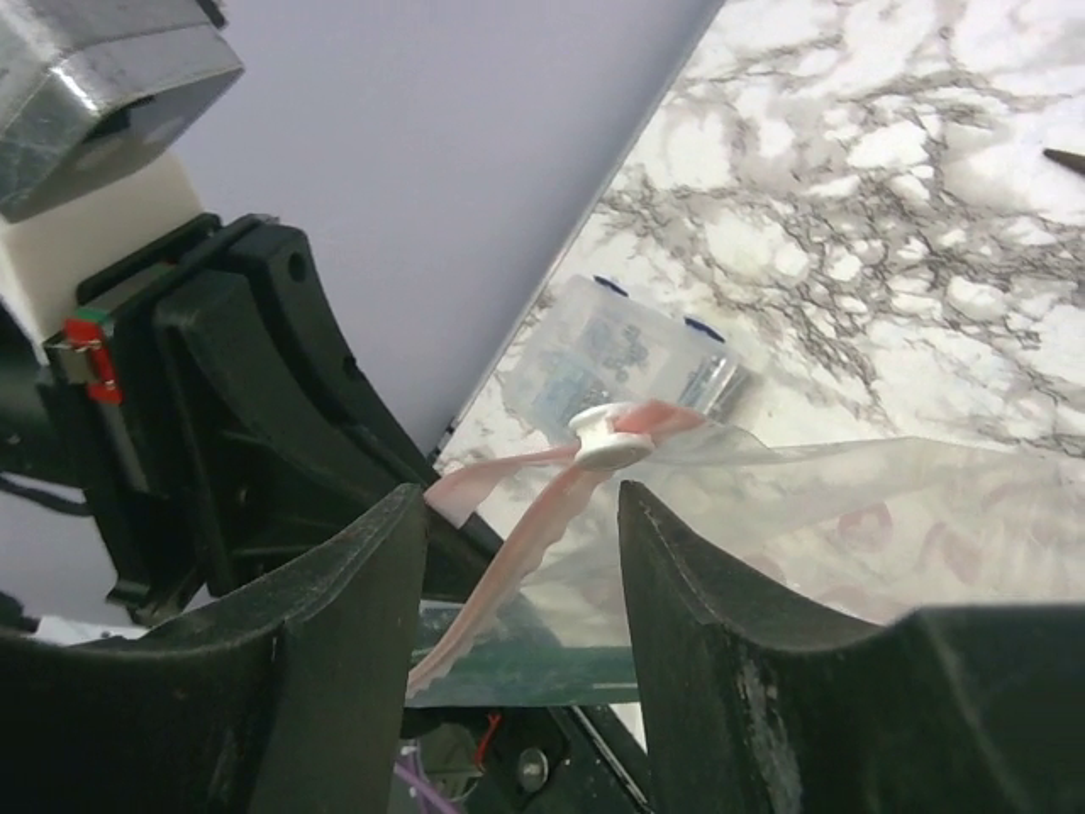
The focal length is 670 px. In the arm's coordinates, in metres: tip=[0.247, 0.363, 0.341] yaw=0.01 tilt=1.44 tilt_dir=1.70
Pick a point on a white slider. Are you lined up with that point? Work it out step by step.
White slider: pixel (607, 450)
Spot straight below the gripper: (925, 666)
Error right in the picture ≈ 0.019 m, after correcting for the viewing angle (in raw pixels, the point is left of the landing spot)
Error up in the picture ≈ 0.009 m
Picture right, in the arm's axes = (cos(yaw), sin(yaw)) = (cos(0.01), sin(0.01)) = (1.000, 0.010)
Picture up, in the arm's axes = (-sin(yaw), cos(yaw)) = (-0.010, 1.000)
Move = error right × picture right + error up × picture up = 0.019 × (1.000, 0.010) + 0.009 × (-0.010, 1.000) = (0.019, 0.009) m
Target = tip + move = (0.247, 0.363) + (0.019, 0.009) = (0.266, 0.372) m
Distance to move = √(0.019² + 0.009²) = 0.021 m
Lined up (within 0.02 m)? 0.021 ≥ 0.02, so no
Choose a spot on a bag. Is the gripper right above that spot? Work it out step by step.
Bag: pixel (875, 529)
Spot straight below the gripper: (925, 666)
Error right in the picture ≈ -0.006 m
Error up in the picture ≈ 0.078 m
Picture right, in the arm's axes = (cos(yaw), sin(yaw)) = (cos(0.01), sin(0.01)) = (1.000, 0.010)
Picture up, in the arm's axes = (-sin(yaw), cos(yaw)) = (-0.010, 1.000)
Move = error right × picture right + error up × picture up = -0.006 × (1.000, 0.010) + 0.078 × (-0.010, 1.000) = (-0.007, 0.078) m
Target = tip + move = (0.247, 0.363) + (-0.007, 0.078) = (0.240, 0.441) m
Distance to move = √((-0.007)² + 0.078²) = 0.078 m
Lined up (within 0.02 m)? 0.078 ≥ 0.02, so no
